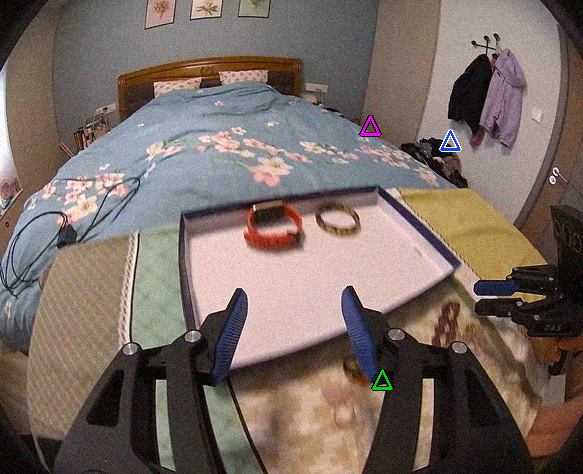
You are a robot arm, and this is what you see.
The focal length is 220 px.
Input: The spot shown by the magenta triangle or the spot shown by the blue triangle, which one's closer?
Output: spot shown by the blue triangle
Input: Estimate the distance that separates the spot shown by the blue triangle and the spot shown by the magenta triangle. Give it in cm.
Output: 110
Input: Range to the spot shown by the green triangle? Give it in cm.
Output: 6
